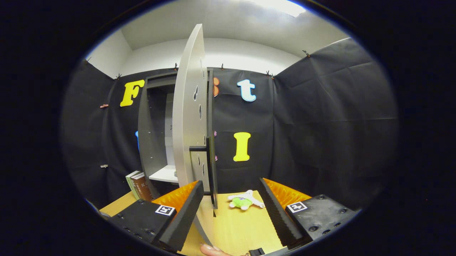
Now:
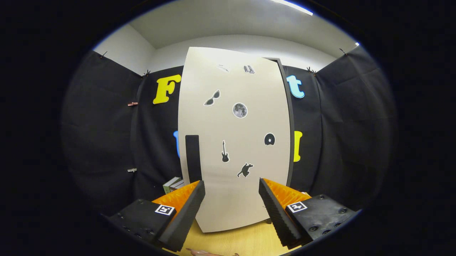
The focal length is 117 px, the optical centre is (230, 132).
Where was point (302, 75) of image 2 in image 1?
[258, 79]
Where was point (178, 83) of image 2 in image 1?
[141, 88]
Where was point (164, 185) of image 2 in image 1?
[126, 177]
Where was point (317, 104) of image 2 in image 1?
[270, 107]
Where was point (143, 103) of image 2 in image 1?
[112, 105]
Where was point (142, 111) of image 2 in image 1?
[111, 113]
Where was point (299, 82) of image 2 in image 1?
[252, 86]
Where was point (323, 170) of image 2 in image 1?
[277, 169]
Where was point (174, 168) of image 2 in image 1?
[136, 163]
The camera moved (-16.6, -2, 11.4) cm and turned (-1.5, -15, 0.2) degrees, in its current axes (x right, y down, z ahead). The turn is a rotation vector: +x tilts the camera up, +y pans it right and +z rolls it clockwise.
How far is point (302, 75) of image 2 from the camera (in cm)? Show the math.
Match in image 1: (258, 79)
Lens distortion: too large to triangulate
Depth: about 93.8 cm
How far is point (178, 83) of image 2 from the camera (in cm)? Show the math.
Match in image 1: (141, 88)
Lens distortion: too large to triangulate
Depth: about 93.6 cm
